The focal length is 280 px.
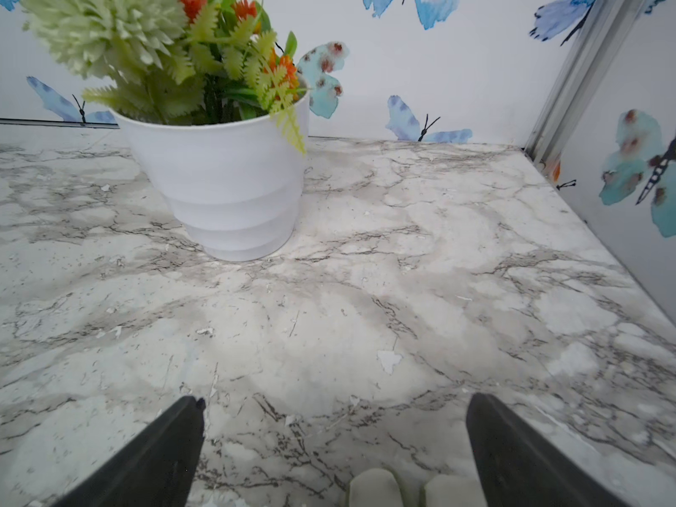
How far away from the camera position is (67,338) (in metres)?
0.18

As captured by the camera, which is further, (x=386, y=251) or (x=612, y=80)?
(x=612, y=80)

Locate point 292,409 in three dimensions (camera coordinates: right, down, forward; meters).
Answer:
(-0.027, 0.084, 0.164)

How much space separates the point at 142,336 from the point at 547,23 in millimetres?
530

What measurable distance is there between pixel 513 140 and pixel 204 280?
46.7cm

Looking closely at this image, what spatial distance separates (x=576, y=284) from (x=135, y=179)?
0.45 meters

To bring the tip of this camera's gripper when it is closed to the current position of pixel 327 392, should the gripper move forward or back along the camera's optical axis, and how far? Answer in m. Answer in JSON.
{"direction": "forward", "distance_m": 0.077}

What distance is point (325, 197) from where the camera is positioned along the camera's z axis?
30.9 centimetres

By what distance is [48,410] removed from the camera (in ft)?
0.50

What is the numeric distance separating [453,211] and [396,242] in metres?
0.09

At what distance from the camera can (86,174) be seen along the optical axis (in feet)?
1.04

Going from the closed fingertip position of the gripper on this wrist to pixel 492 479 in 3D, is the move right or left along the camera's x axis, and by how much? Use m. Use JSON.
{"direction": "right", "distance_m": 0.046}

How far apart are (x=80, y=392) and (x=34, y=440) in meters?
0.03

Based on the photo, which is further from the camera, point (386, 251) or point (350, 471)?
point (386, 251)

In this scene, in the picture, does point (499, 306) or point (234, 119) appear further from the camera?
point (499, 306)

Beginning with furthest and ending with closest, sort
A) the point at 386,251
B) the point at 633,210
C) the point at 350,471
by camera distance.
1. the point at 633,210
2. the point at 386,251
3. the point at 350,471

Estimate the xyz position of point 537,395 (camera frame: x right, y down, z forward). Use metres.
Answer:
(0.121, 0.081, 0.179)

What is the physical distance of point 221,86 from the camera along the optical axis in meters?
0.17

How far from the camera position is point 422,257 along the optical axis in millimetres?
256

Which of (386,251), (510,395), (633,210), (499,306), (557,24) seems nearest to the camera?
(510,395)

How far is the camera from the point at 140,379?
0.17m

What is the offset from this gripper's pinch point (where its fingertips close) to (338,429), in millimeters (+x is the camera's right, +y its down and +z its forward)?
(3, 41, 63)

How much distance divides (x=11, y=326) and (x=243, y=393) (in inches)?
6.78

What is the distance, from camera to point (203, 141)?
149 mm

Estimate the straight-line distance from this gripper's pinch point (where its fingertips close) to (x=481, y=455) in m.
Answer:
0.05

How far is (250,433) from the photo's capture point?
154 millimetres

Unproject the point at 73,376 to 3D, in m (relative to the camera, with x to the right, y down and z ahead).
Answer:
(-0.162, 0.070, 0.167)
